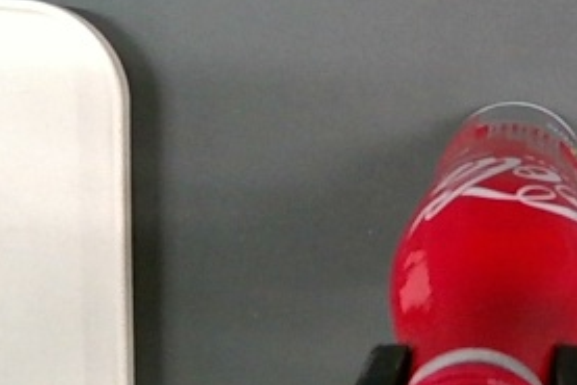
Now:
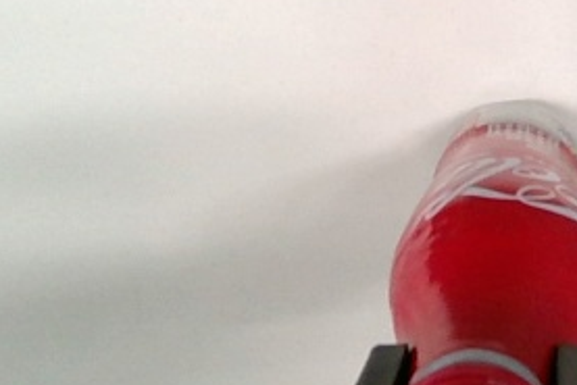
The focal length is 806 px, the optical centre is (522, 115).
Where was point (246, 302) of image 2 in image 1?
out of view
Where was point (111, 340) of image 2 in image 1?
out of view
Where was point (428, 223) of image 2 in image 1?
moved
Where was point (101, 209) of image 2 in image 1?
out of view
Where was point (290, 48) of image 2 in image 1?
out of view
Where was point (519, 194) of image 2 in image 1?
moved
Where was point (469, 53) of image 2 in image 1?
out of view
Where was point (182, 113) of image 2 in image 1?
out of view
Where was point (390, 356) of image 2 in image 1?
on the gripper
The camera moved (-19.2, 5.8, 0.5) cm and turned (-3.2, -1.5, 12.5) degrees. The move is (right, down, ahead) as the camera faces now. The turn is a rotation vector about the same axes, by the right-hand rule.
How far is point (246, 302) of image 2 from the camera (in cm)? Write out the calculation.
Match in image 1: out of view, so can't triangulate
Estimated depth ≈ 32.3 cm
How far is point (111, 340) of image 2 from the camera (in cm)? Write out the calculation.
Match in image 1: out of view, so can't triangulate
Estimated depth ≈ 32.6 cm
